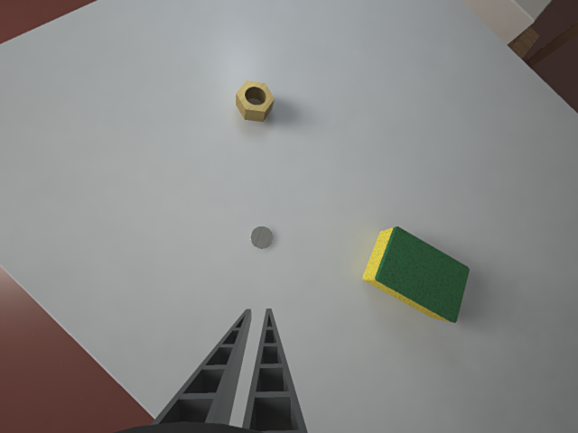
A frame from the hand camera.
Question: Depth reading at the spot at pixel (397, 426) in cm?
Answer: 26 cm

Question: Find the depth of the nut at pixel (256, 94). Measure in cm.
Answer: 31 cm

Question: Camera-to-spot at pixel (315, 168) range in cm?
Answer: 31 cm

